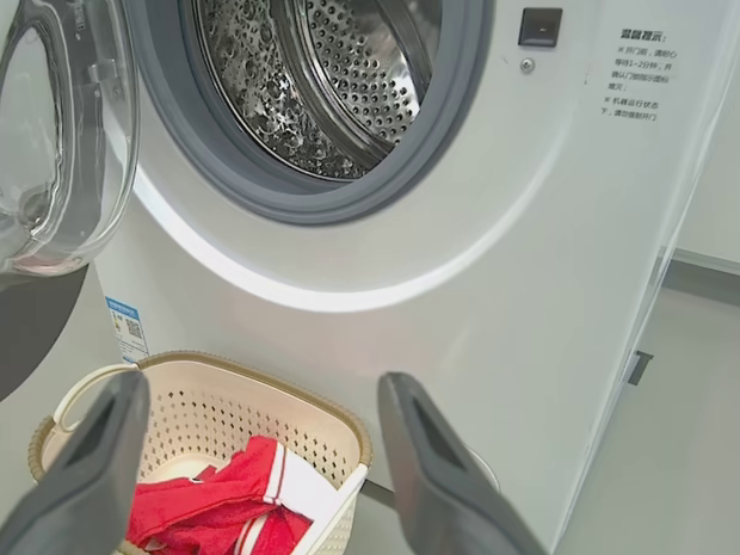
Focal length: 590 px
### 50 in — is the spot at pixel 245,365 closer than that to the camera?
Yes.

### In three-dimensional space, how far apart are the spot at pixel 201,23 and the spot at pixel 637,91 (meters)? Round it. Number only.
0.38

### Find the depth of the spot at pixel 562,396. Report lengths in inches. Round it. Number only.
18

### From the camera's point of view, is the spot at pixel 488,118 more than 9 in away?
Yes.

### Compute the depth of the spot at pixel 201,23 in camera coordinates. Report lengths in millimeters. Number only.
564

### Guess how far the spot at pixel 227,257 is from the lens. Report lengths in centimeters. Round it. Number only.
59

